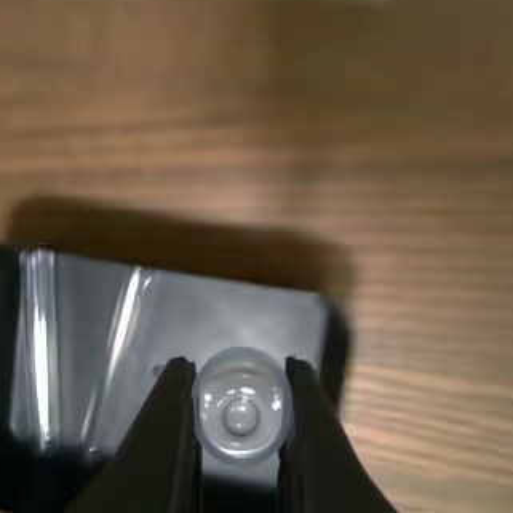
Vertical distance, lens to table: 27.0 centimetres
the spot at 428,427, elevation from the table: 0.0 centimetres
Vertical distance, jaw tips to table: 17.4 centimetres
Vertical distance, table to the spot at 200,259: 0.0 centimetres
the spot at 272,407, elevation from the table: 18.4 centimetres
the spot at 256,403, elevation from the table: 18.3 centimetres
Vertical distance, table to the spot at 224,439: 18.6 centimetres
